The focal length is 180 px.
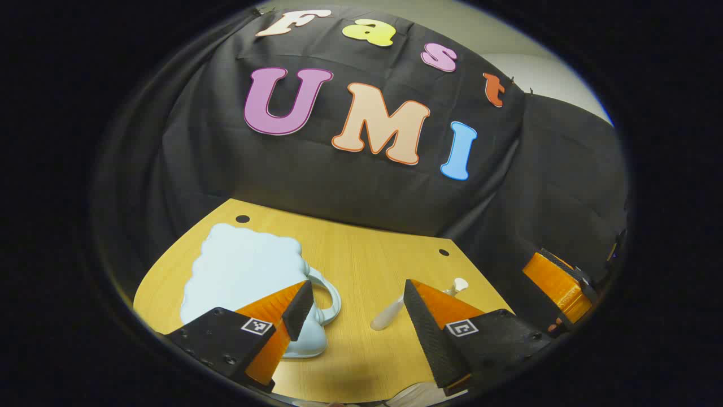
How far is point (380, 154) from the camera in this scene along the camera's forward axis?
24.38 inches

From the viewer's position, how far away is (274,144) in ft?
1.813

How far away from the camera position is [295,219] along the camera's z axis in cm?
66.5

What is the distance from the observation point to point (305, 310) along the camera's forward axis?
0.114m

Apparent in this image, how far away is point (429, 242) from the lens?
30.83 inches

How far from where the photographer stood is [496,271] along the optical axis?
25.45 inches

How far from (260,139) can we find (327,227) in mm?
453

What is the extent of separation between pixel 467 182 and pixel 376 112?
52.5 cm

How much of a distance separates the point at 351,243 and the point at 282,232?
24.4cm

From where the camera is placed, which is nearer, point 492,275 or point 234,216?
point 234,216

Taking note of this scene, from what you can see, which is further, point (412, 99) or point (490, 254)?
point (490, 254)

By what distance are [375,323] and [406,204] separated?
1.785 ft

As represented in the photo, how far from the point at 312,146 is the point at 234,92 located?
42.2 cm

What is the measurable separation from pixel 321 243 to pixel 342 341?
361 mm

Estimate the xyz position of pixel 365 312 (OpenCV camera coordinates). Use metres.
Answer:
(0.009, 0.273, 0.348)

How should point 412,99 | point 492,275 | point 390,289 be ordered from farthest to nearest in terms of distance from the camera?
1. point 492,275
2. point 412,99
3. point 390,289

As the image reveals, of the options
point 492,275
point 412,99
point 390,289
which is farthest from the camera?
point 492,275

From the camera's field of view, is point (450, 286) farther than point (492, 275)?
No

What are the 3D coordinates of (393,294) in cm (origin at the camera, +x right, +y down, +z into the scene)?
(8.6, 26.4, 42.4)

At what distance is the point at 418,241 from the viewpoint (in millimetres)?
764

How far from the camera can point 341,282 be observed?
16.70 inches

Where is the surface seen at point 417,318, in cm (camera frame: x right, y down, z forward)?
(3.8, 8.4, 9.5)

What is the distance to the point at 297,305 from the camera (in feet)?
0.334
